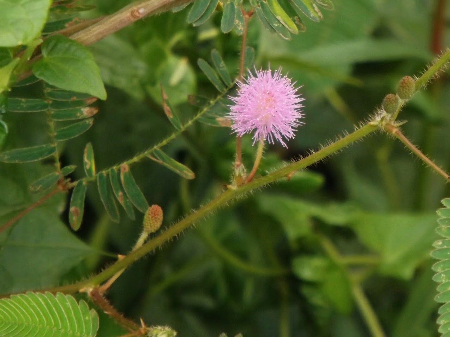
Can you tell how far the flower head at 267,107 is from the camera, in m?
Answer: Roughly 0.216 m from the viewpoint.
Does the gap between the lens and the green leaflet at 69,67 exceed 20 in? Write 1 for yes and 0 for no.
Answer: 0
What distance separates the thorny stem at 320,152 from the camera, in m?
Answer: Looks like 0.208 m.
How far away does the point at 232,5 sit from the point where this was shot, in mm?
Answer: Looks like 230 mm.
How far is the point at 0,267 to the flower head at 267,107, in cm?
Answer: Best guess: 9.1 cm.
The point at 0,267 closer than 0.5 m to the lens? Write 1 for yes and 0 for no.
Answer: 1
